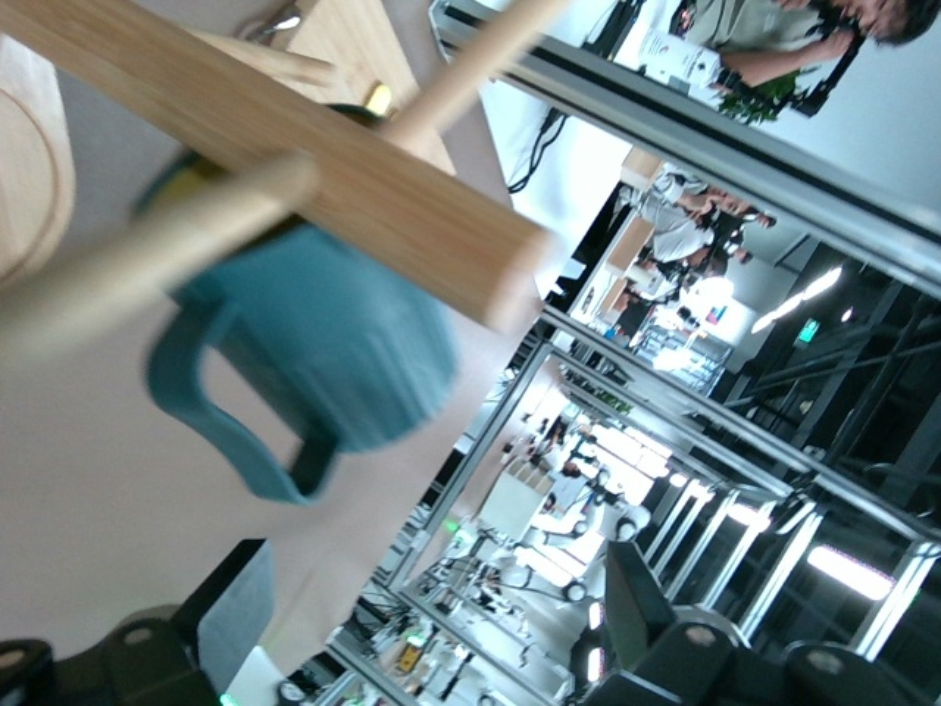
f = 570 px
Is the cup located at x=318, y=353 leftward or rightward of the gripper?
Relative to the gripper, the cup located at x=318, y=353 is on the left.
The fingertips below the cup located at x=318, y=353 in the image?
Yes.
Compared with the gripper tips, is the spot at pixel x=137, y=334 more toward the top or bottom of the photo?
The spot at pixel x=137, y=334 is nearer the top of the photo than the gripper tips.
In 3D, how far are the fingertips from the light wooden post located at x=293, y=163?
The gap from the gripper tips to the light wooden post located at x=293, y=163 is around 11.6 cm.
